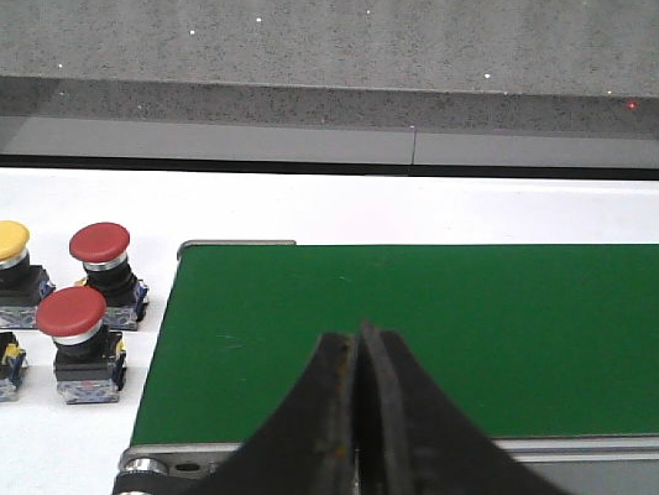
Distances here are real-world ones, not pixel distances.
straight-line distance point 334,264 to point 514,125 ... 0.26 m
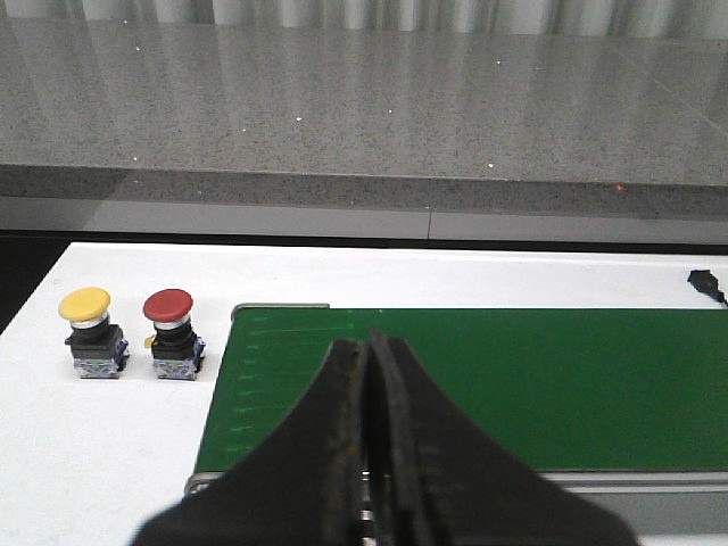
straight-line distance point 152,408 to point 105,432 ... 0.04 m
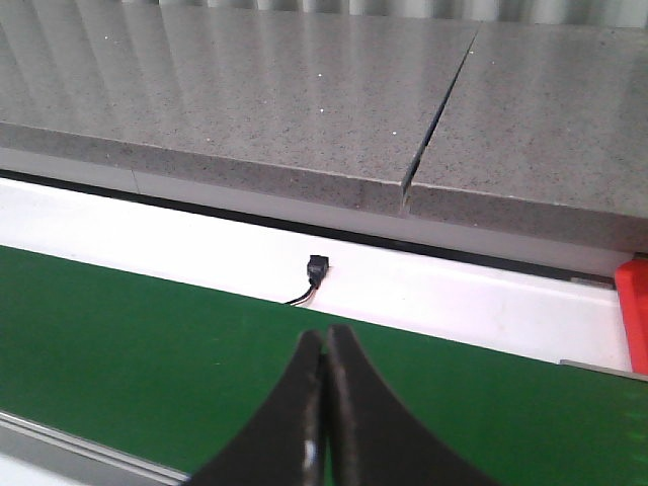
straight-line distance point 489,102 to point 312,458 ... 0.65 m
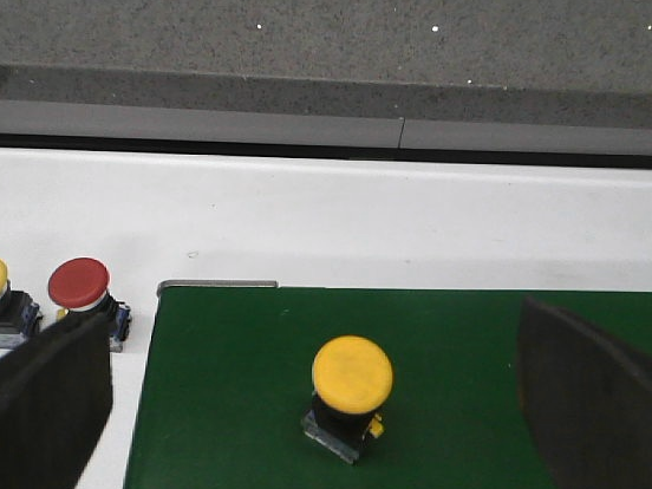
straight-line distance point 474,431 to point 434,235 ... 0.20 m
